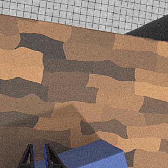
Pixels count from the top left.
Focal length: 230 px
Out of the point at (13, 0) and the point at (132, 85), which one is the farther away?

the point at (13, 0)

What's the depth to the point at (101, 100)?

approx. 27.7 cm

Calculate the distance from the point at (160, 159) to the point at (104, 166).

approx. 11.2 cm

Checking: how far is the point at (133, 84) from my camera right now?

approx. 29.1 cm

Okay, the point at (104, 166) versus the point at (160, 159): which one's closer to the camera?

the point at (104, 166)

